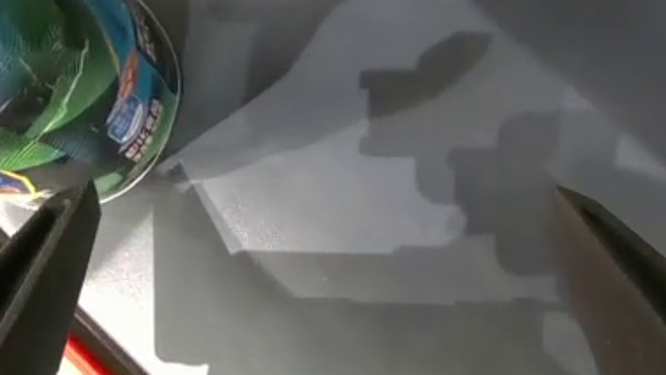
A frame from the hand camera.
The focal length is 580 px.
Is pixel (155, 365) at a shallower depth than pixel (71, 122)?
Options: No | Yes
No
Is pixel (305, 361) more than 7 cm from where the picture was taken?
Options: Yes | No
Yes
How far away from the viewer does pixel (404, 159) sit?
Options: 18.2 cm | 9.8 cm
18.2 cm
What's the range from the camera to pixel (429, 13)?
Options: 19.0 cm | 8.8 cm
19.0 cm
